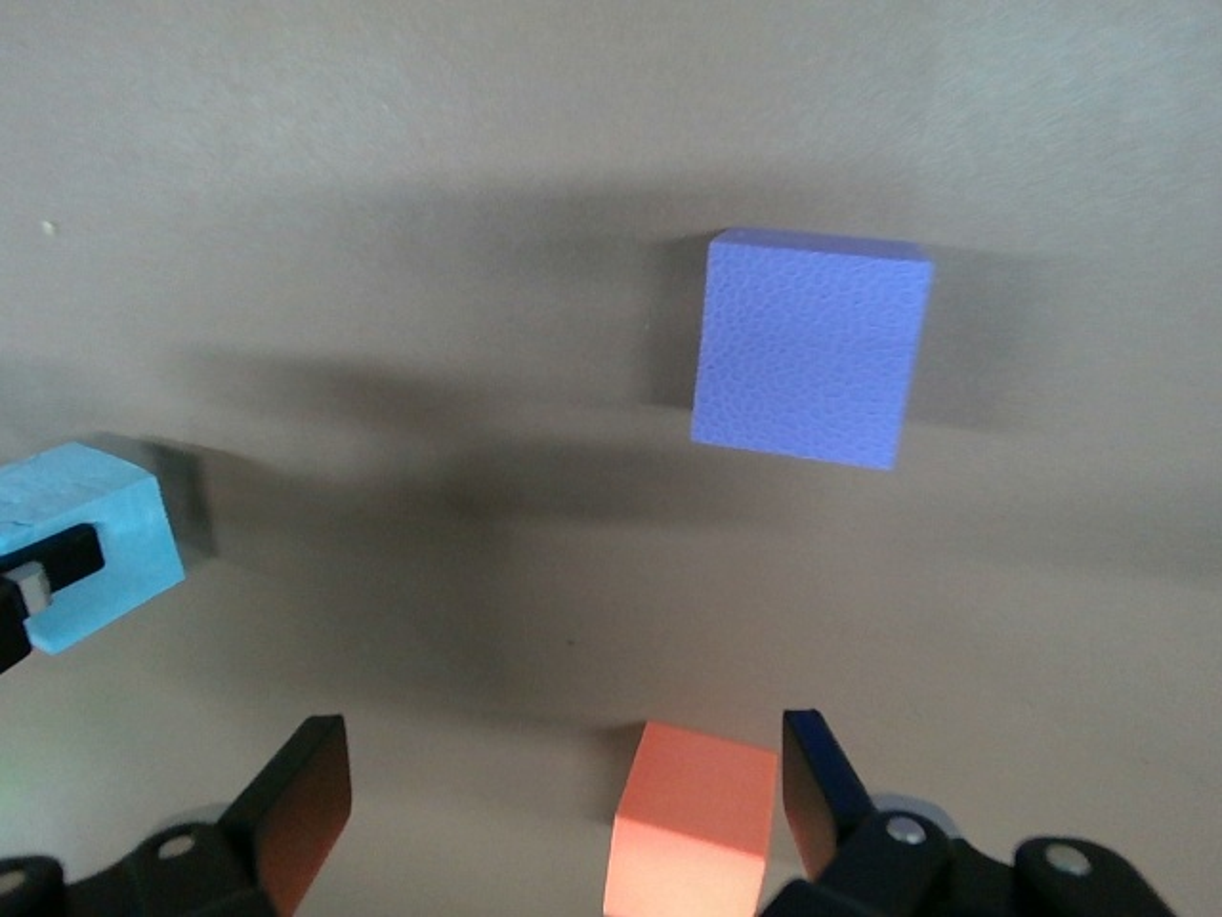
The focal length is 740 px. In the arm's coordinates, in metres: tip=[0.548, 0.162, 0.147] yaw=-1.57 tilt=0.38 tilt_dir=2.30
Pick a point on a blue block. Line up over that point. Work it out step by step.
Blue block: at (812, 316)
Going straight down, the gripper lands at: (692, 479)
Gap right in the picture ~ 0.043 m
Gap up in the picture ~ 0.078 m
Picture right, in the arm's axes = (cos(yaw), sin(yaw)) = (cos(-1.57), sin(-1.57)) = (0.001, -1.000)
Picture up, in the arm's axes = (-sin(yaw), cos(yaw)) = (1.000, 0.001)
Move = gap right * picture right + gap up * picture up = 0.043 * (0.001, -1.000) + 0.078 * (1.000, 0.001) = (0.078, -0.043) m
Goal = tip + move = (0.548, 0.162) + (0.078, -0.043) = (0.626, 0.119) m
Distance to move = sqrt(0.078**2 + (-0.043)**2) = 0.089 m
Already lined up (within 0.02 m)? 0.089 >= 0.02, so no
